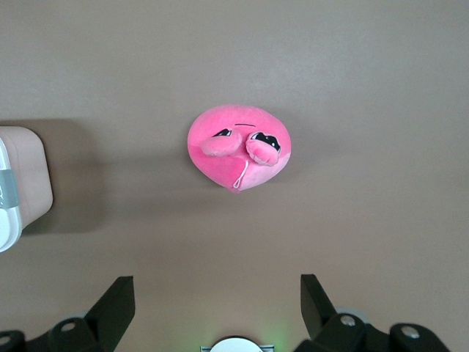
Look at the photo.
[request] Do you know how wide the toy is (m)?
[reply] 0.163m
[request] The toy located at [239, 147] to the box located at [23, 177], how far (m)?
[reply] 0.410m
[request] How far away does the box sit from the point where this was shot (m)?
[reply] 0.520m
